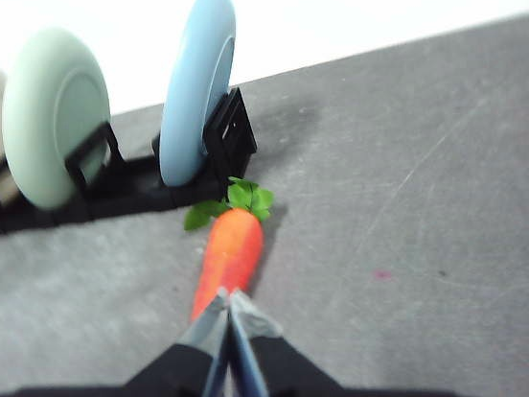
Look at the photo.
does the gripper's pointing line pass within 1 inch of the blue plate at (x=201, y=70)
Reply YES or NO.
NO.
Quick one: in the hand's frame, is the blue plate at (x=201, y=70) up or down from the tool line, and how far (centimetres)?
5.8 up
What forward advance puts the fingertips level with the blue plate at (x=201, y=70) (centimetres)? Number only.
26.0
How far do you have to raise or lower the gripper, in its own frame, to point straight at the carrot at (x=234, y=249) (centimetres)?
6.3 down
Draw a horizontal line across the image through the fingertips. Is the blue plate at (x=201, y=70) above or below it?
Above.
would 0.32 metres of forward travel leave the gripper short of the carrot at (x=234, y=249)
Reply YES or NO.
NO.
